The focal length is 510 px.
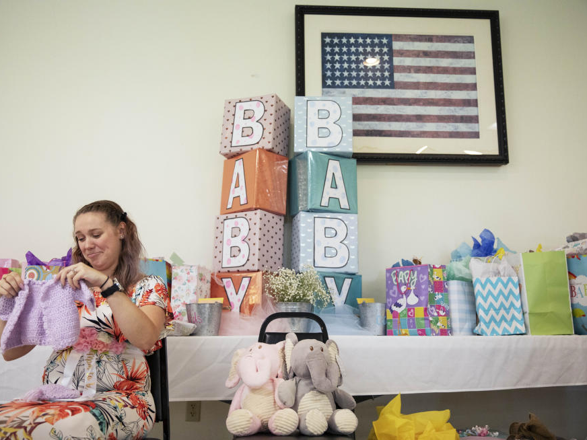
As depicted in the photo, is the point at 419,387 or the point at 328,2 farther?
the point at 328,2

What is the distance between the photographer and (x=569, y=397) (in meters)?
2.90

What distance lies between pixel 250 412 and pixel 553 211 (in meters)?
2.34

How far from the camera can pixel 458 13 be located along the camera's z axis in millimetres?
3210

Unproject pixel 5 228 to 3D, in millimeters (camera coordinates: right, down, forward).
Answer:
(-1602, 47, 2821)

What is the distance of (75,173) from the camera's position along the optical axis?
9.58 ft

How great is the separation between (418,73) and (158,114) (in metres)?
1.59

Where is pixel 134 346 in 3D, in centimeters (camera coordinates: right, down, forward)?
(-51, 41, 165)

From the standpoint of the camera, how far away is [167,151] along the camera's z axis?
2.99 m

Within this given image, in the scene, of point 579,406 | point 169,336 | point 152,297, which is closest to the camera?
point 152,297

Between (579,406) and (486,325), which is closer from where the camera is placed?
(486,325)

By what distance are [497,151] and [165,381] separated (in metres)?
2.36

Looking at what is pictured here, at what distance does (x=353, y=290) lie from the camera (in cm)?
262

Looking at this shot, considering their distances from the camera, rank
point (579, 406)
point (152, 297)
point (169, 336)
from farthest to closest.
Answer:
point (579, 406) → point (169, 336) → point (152, 297)

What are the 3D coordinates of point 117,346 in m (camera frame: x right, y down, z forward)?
(-0.56, 0.40, 1.62)

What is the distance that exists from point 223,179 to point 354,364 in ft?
4.00

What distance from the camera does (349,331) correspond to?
91.5 inches

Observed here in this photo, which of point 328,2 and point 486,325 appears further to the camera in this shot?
point 328,2

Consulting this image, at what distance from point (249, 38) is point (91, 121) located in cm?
108

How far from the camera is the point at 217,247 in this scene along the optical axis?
2.65 meters

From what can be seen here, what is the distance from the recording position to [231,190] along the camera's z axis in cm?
270

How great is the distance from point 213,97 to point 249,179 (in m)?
0.75

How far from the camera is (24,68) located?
3016 millimetres
